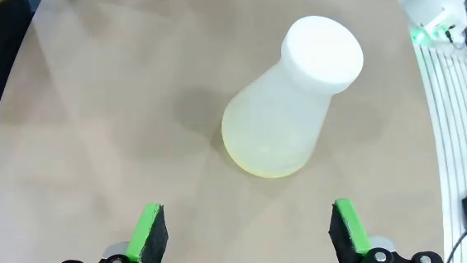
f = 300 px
[request] After turning this image 90 degrees to the left, is the white cap @ [321, 52] in the top or bottom half?
[reply] Top
[request] After rotating the image 180 degrees, would the white cap @ [321, 52] be shown higher than the frosted flask @ [273, 120]?
[reply] No
